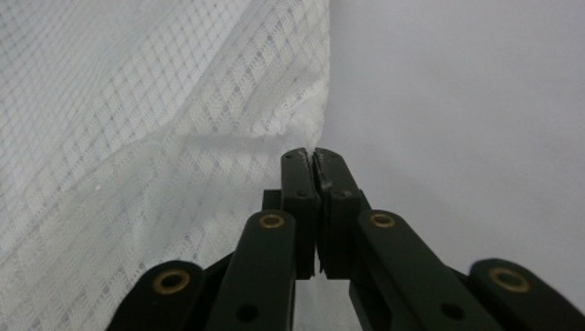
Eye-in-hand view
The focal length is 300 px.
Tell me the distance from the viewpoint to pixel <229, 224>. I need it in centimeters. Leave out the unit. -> 13.1
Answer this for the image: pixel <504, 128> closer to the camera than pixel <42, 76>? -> Yes
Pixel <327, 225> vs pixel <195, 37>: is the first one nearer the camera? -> Yes
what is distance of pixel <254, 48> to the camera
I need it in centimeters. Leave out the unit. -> 16.2
